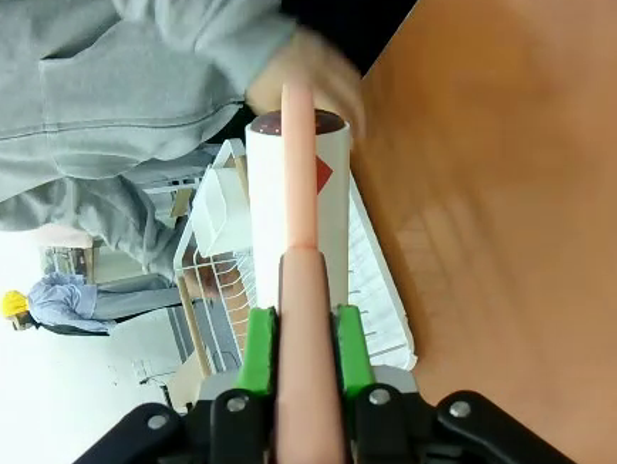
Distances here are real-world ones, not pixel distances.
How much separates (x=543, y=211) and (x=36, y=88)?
494mm

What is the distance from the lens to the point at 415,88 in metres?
0.496

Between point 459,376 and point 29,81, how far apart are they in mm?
536

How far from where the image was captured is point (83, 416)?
483.6 centimetres

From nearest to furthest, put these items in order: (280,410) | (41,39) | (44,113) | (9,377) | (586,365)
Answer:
(280,410), (586,365), (41,39), (44,113), (9,377)

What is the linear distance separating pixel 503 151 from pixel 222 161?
0.342m

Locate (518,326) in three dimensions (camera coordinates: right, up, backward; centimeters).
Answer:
(18.5, -8.5, -42.6)

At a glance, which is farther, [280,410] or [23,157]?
[23,157]

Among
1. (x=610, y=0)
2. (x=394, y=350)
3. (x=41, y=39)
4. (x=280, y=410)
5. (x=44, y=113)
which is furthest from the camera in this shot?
(x=394, y=350)

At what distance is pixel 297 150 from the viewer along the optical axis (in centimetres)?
17.8

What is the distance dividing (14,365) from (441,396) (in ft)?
17.945

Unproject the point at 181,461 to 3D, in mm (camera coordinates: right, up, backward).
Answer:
(-28, -50, -103)

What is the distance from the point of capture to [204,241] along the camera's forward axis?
711 millimetres

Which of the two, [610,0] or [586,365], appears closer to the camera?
[610,0]

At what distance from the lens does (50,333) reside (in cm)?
503.6

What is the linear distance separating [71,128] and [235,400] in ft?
1.591

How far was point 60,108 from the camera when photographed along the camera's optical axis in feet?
1.608

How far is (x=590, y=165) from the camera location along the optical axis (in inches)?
13.44

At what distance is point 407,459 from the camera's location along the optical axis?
0.092 m

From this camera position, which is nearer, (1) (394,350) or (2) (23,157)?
(2) (23,157)

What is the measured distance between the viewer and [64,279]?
4062 mm

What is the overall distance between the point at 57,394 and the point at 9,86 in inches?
209.02

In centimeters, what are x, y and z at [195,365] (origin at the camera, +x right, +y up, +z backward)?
(-47.8, -56.5, -210.2)
